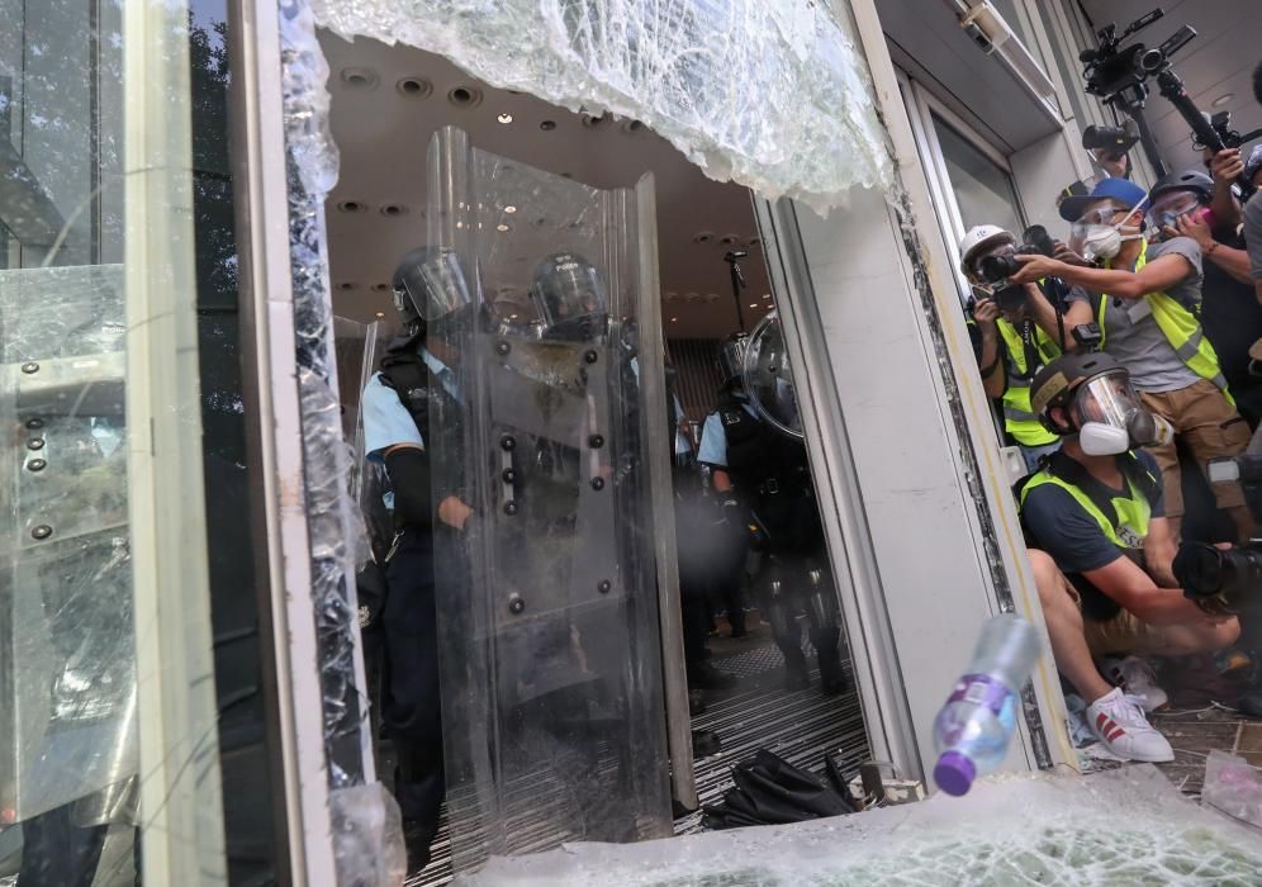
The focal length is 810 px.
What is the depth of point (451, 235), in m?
1.58
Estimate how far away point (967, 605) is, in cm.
165.9
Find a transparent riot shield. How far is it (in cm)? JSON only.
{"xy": [542, 503], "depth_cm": 160.9}
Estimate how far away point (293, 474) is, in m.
0.94
